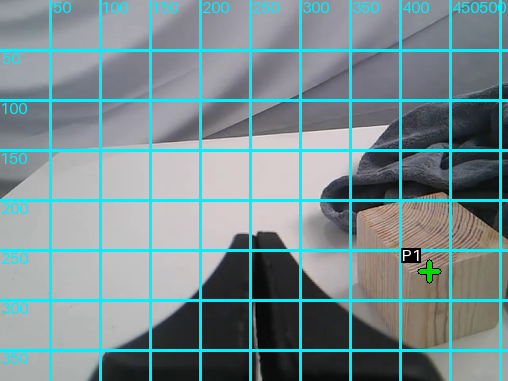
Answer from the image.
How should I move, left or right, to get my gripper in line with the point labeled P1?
right
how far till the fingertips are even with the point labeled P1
~10.9cm
